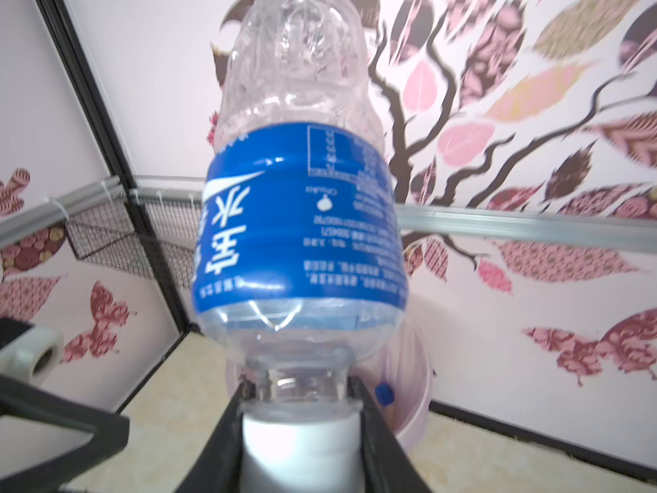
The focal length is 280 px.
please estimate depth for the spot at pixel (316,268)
Its depth is about 0.067 m.
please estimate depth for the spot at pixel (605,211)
Its depth is about 0.395 m.
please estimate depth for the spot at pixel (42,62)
Its depth is about 0.435 m.
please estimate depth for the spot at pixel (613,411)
Its depth is about 0.552 m.
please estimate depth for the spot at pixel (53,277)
Its depth is about 0.503 m.
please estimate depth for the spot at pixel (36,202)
Its depth is about 0.457 m.
